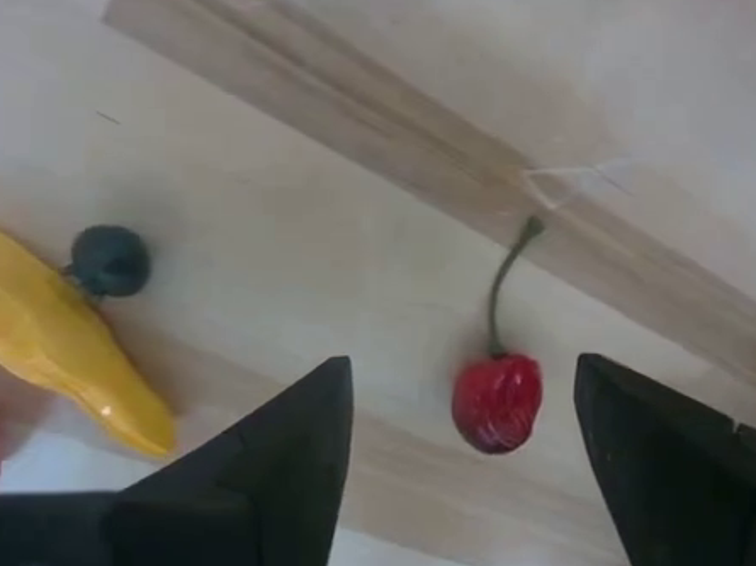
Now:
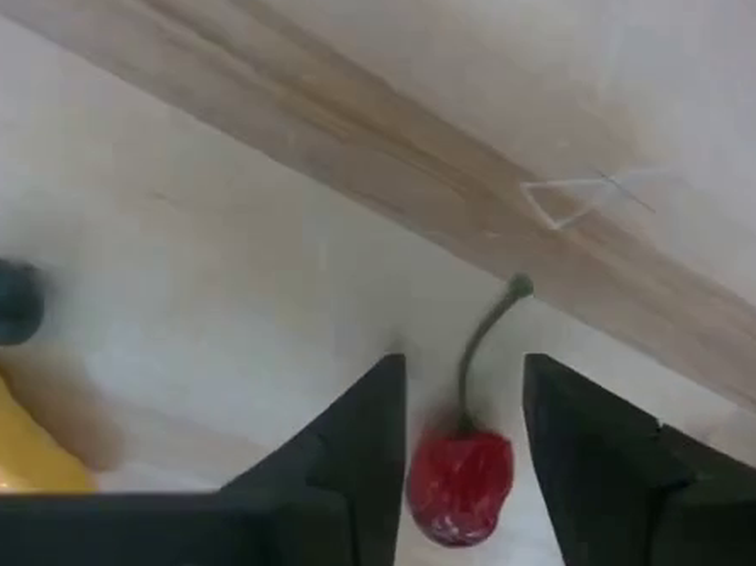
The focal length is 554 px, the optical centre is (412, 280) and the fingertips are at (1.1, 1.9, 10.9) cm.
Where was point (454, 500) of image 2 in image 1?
[493, 412]
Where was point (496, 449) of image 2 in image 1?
[526, 369]
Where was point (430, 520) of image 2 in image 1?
[475, 431]
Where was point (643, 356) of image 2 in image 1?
[629, 319]
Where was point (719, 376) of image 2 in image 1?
[694, 339]
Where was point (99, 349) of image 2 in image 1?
[188, 304]
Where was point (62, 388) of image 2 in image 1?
[155, 338]
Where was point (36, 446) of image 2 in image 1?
[134, 387]
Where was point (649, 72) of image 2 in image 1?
[621, 83]
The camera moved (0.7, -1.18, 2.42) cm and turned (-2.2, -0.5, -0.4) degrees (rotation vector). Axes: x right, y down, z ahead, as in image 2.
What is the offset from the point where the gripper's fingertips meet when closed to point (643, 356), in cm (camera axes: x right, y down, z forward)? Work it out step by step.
Match in image 1: (629, 319)
Lens distortion: small
Corrected for the turn = (629, 319) rotated by (2.2, 0.5, 0.4) degrees = (634, 299)
Disparity in y = 299 - 356 = -57 px
Pixels from centre = 299 - 280 = 19 px
Depth = (focal length * move down - pixels from centre * move ahead) / disparity = (554 * (-1.18) - 19 * 2.42) / (-57) = (-653.72 - 45.98) / (-57) = -699.7 / (-57) = 12.3 cm
Right of the camera = (x - centre x) * depth / focal length = (643 - 412) * 12.3 / 554 = 5.1 cm
Down from the camera = (y - centre y) * depth / focal length = (356 - 280) * 12.3 / 554 = 1.7 cm
From the fingertips = (right, down, depth) - fingertips = (5.1, 1.7, 12.3) - (1.1, 1.9, 10.9) = (4.0, -0.2, 1.4) cm
Would the fingertips close on that exact spot? maybe
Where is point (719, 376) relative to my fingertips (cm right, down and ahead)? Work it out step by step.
Match in image 1: (694, 339)
Lens distortion: small
Corrected for the turn = (694, 339) rotated by (2.2, 0.5, 0.4) degrees = (699, 320)
Disparity in y = 320 - 376 = -56 px
Pixels from centre = 320 - 280 = 40 px
Depth = (focal length * move down - pixels from centre * move ahead) / disparity = (554 * (-1.18) - 40 * 2.42) / (-56) = (-653.72 - 96.8) / (-56) = -750.52 / (-56) = 13.4 cm
Right of the camera = (x - centre x) * depth / focal length = (719 - 412) * 13.4 / 554 = 7.4 cm
Down from the camera = (y - centre y) * depth / focal length = (376 - 280) * 13.4 / 554 = 2.3 cm
From the fingertips = (right, down, depth) - fingertips = (7.4, 2.3, 13.4) - (1.1, 1.9, 10.9) = (6.3, 0.4, 2.5) cm
Would the fingertips close on that exact spot? no
